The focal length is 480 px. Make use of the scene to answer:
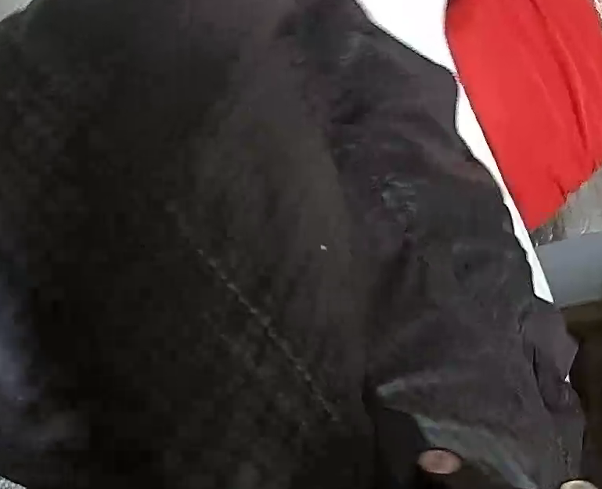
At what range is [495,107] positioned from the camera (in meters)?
0.624

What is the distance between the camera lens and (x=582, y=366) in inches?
38.97

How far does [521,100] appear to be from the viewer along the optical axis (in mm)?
640

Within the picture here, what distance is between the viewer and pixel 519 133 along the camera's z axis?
0.652 metres

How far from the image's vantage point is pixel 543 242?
3.280 ft

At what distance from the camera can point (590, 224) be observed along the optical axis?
911mm

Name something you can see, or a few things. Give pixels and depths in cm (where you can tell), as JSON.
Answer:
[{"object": "red cloth", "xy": [539, 80], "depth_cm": 64.4}, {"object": "large black garment", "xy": [187, 244]}]

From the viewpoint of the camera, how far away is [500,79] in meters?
0.619
